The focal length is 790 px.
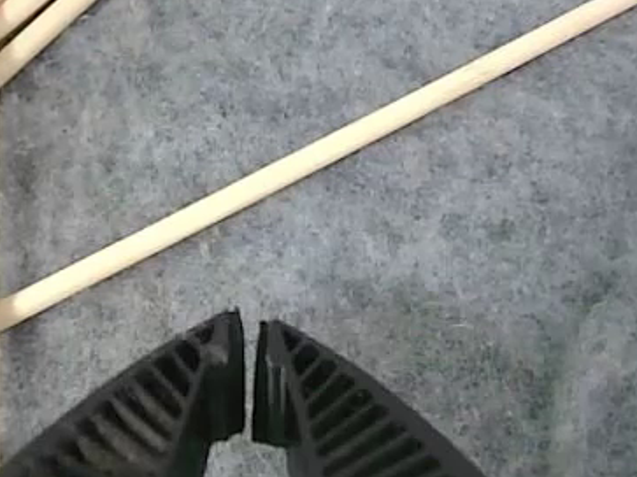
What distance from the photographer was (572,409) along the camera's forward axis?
150mm

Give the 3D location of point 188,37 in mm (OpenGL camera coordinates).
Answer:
(-30, 46, -180)

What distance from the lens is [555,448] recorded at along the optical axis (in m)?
0.148

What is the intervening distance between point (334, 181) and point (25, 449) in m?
0.089

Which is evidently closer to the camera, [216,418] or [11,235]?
[216,418]

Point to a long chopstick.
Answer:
[372,137]

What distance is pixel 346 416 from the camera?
110 millimetres

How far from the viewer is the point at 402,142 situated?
0.559ft

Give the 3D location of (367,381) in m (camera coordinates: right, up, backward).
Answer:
(0.007, -0.020, -0.113)

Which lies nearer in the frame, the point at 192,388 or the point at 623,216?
the point at 192,388

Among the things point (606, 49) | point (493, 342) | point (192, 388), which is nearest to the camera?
point (192, 388)

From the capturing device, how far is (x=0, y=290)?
161mm

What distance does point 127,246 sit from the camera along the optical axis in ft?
0.529

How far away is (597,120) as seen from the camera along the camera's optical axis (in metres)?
0.171

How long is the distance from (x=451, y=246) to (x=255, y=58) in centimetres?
6.1

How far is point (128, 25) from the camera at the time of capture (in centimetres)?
18.1

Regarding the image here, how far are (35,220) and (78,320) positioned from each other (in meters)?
0.024

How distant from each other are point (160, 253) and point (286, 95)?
0.045 m
